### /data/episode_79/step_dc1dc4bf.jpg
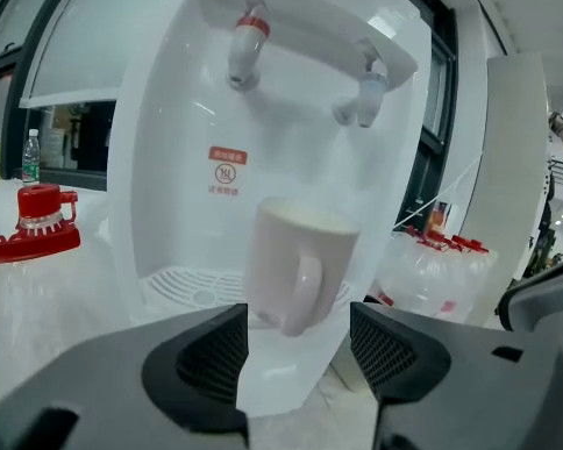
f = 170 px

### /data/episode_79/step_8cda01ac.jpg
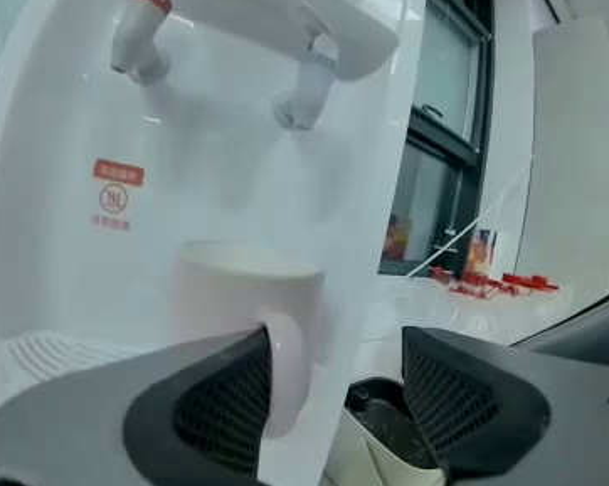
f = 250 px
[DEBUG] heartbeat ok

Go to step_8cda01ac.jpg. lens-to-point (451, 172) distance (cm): 122.8
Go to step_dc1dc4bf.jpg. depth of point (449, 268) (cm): 43.7
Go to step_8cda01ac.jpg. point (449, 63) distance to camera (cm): 99.8
